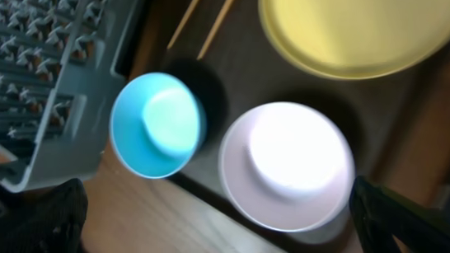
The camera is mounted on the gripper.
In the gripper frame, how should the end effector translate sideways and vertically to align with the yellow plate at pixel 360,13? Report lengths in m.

0.149 to the right, 0.042 up

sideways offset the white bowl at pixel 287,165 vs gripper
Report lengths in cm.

7.8 to the right

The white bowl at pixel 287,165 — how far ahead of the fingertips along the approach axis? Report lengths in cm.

16.0

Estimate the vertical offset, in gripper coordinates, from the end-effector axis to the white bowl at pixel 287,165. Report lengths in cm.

10.6 down

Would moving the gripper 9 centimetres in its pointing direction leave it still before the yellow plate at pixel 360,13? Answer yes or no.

yes

